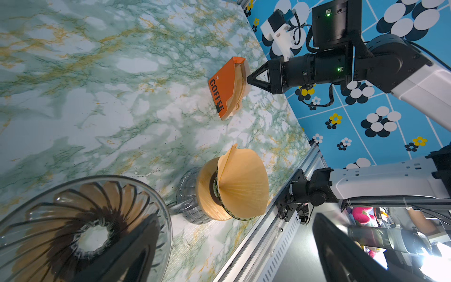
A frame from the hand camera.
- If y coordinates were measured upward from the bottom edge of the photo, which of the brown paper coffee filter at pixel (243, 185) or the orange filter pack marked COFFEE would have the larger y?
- The orange filter pack marked COFFEE.
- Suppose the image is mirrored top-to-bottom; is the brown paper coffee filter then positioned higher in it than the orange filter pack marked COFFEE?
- Yes.
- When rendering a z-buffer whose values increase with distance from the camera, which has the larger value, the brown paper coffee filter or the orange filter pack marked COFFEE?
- The orange filter pack marked COFFEE.
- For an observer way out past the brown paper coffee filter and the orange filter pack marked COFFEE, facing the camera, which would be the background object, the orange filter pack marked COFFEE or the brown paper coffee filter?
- The brown paper coffee filter.
